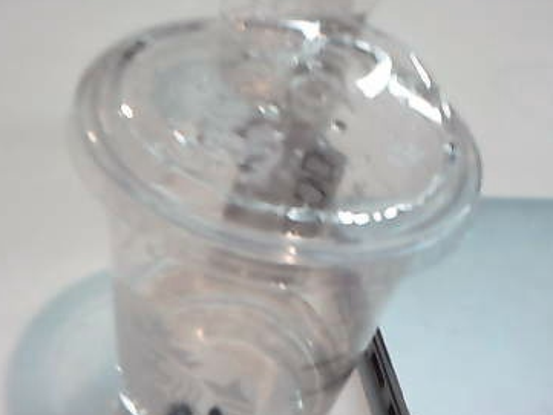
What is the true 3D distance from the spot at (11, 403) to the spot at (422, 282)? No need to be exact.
approximately 6 inches

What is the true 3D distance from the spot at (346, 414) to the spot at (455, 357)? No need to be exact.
approximately 2 inches

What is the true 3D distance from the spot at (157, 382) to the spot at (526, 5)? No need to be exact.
approximately 22 inches

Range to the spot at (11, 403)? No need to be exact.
approximately 9 inches

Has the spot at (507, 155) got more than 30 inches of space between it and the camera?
no

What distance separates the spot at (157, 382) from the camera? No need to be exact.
approximately 7 inches

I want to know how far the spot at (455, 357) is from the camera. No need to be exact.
approximately 10 inches

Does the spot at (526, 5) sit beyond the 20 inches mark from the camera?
yes

